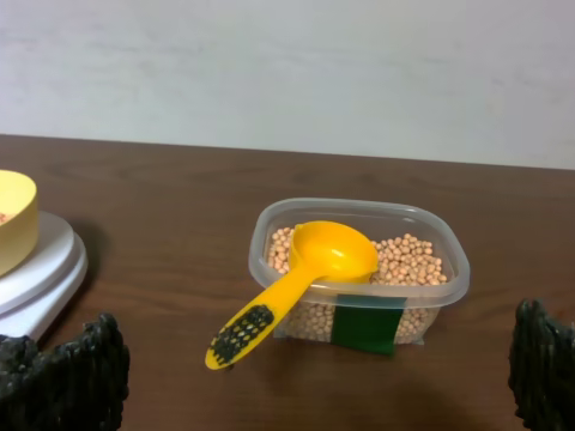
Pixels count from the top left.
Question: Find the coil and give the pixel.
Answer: I can't see the coil here.

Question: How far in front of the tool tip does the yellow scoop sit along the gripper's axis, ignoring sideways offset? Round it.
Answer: 14 cm

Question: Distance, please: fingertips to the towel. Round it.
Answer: I can't spot any towel.

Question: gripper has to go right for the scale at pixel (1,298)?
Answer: No

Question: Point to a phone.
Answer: I can't answer that: there isn't a phone in the photo.

